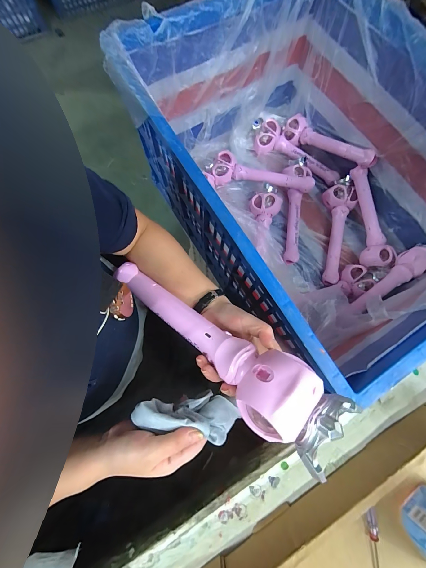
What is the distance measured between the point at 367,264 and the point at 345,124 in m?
0.432

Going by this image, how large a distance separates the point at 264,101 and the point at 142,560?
3.565 ft

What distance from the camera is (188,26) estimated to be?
523 millimetres

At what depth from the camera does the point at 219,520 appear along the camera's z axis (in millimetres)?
323

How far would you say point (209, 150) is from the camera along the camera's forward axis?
2.892 feet

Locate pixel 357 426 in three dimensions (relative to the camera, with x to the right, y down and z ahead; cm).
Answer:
(20.8, 20.4, 34.9)

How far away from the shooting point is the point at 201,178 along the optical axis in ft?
1.345

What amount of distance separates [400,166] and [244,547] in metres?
0.895

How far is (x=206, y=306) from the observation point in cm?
34.3

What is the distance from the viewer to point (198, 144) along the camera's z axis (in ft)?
2.744

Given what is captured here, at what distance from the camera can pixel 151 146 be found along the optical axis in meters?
0.642

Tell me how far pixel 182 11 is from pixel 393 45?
46.5cm

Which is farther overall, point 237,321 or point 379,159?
point 379,159

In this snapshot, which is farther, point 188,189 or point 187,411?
point 188,189

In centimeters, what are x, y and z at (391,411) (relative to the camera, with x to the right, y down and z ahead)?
(25.9, 18.5, 35.4)

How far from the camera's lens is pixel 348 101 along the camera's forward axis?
700 millimetres

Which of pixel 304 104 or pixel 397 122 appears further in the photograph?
pixel 304 104

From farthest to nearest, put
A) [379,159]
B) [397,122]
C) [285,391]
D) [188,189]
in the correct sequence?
[379,159]
[397,122]
[188,189]
[285,391]

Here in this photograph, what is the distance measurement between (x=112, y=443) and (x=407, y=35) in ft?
2.964

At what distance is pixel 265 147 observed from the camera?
2.810 ft

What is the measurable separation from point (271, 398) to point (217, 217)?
0.289 metres

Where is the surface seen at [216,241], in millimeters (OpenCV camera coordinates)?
(8, -98, 561)

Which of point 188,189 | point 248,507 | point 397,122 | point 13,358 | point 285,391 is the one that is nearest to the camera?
point 13,358
